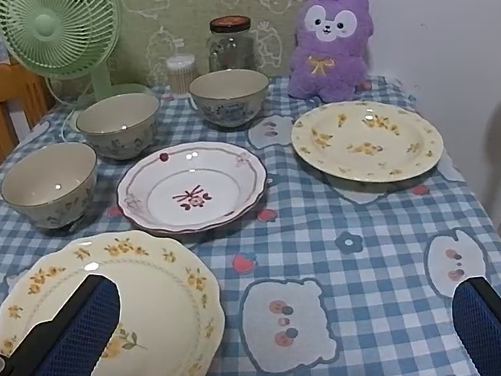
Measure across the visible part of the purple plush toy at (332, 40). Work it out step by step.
Actual size ≈ 12.0 cm
Edge pixels: (296, 35), (364, 45)
Size in the image = sqrt((364 - 296)^2 + (45 - 35)^2) = 69 px
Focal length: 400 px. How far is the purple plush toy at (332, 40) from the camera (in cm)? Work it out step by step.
Distance from the camera = focal length * actual size / size in the image = 400 * 12.0 / 69 = 69.6 cm
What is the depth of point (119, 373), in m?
0.28
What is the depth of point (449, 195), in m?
0.48
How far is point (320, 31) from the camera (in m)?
0.66
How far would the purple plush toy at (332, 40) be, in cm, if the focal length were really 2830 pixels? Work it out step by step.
Distance from the camera = focal length * actual size / size in the image = 2830 * 12.0 / 69 = 492.2 cm
